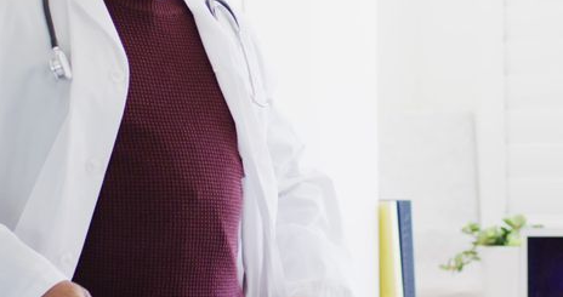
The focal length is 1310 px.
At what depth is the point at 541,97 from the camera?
10.8 feet

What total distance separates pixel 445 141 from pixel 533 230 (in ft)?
1.45

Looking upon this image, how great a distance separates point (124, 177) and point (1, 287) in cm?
21

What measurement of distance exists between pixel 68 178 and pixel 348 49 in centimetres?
142

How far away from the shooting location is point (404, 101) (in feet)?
11.5

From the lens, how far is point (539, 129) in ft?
10.8

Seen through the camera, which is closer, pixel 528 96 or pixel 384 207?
pixel 384 207

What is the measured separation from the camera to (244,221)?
156 centimetres

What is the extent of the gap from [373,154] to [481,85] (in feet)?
2.40

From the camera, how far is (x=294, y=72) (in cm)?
256

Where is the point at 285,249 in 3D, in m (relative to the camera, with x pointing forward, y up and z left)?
(1.61, -0.12, -0.01)

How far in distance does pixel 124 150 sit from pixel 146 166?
28 mm

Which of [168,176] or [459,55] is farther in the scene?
[459,55]

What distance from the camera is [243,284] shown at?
1562 millimetres

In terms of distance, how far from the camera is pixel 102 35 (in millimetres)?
1434

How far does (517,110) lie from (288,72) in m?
0.99

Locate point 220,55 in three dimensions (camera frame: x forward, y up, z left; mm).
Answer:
(1517, 108, 70)

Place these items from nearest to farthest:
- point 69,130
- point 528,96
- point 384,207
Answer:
point 69,130 < point 384,207 < point 528,96

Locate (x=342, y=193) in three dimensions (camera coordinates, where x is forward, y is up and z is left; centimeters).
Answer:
(269, -9, -13)

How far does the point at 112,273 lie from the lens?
138cm

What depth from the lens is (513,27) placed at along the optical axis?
335cm

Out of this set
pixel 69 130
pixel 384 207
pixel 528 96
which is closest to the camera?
pixel 69 130

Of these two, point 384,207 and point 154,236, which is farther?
point 384,207
